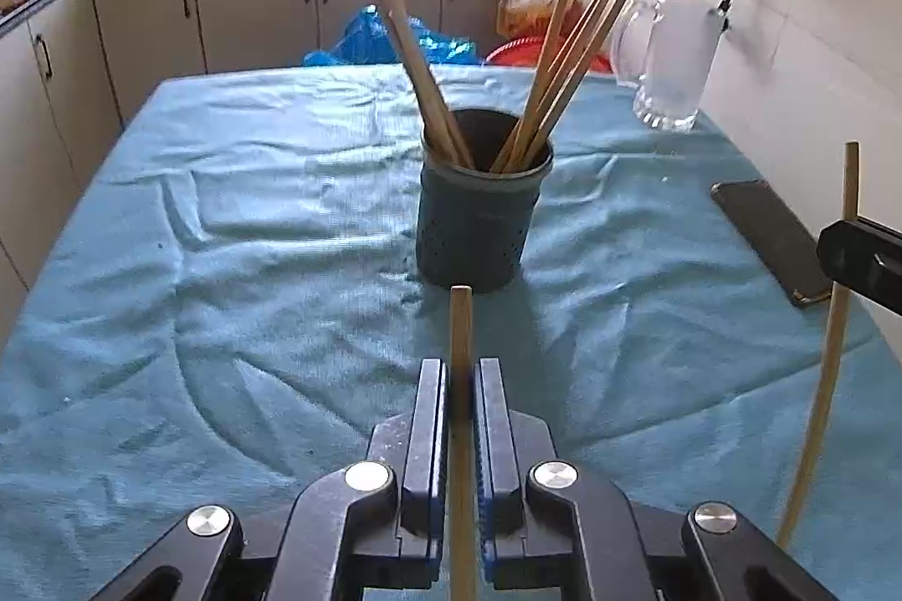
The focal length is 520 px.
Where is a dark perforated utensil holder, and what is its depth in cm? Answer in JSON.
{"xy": [472, 214], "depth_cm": 30.1}
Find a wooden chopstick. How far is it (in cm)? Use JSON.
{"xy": [463, 304], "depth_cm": 13.9}
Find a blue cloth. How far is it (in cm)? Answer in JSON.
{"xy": [225, 316], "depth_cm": 31.0}
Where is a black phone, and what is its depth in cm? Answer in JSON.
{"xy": [750, 206], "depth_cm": 44.8}
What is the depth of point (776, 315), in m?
0.353
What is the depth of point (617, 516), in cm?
6.9
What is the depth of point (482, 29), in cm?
147.7
